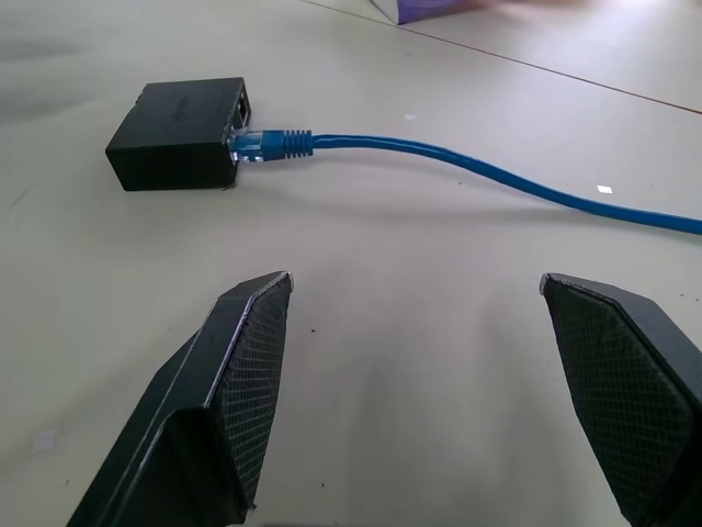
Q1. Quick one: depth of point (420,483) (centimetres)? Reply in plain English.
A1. The camera is separated from point (420,483) by 9.3 centimetres.

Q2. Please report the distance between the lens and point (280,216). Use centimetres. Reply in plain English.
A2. From where the picture was taken, point (280,216) is about 15.3 centimetres away.

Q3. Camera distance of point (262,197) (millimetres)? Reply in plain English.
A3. Point (262,197) lies at roughly 160 millimetres from the camera.

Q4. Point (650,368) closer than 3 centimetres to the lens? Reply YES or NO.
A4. NO

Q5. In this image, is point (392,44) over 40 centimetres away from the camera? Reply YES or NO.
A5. NO

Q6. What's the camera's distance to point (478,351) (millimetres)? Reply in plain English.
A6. Point (478,351) has a depth from the camera of 111 millimetres.

